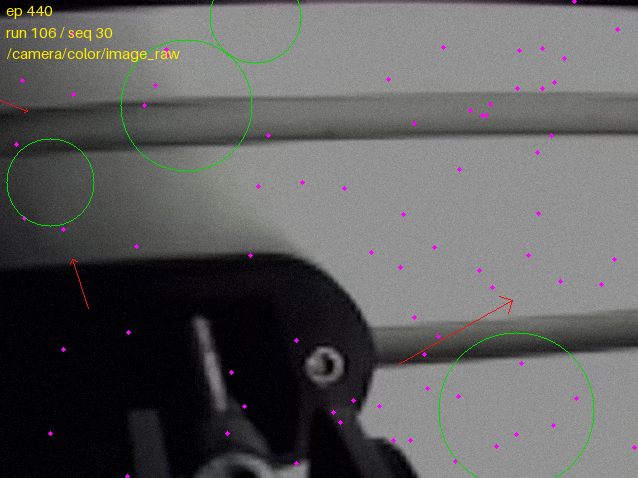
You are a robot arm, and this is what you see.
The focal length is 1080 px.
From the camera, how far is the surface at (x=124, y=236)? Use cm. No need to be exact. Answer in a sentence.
Relative to the camera, the surface at (x=124, y=236) sits at a depth of 22 cm.
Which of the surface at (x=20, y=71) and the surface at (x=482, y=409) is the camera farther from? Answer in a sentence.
In this photo, of the surface at (x=20, y=71) and the surface at (x=482, y=409), the more distant one is the surface at (x=482, y=409).
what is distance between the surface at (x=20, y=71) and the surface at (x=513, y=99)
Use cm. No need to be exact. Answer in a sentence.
Measured in 3D, the distance from the surface at (x=20, y=71) to the surface at (x=513, y=99) is 11 cm.
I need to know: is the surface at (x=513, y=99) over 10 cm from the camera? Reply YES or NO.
YES
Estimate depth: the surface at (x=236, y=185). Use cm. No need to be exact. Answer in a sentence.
The range from the camera to the surface at (x=236, y=185) is 22 cm.
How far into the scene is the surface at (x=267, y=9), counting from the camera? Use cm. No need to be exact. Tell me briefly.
The surface at (x=267, y=9) is at a depth of 22 cm.
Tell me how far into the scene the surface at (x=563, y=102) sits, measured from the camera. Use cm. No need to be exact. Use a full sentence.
The distance from the camera to the surface at (x=563, y=102) comes out to 24 cm.
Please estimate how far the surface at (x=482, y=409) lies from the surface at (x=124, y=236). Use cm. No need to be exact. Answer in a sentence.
The estimated distance from the surface at (x=124, y=236) to the surface at (x=482, y=409) is 9 cm.
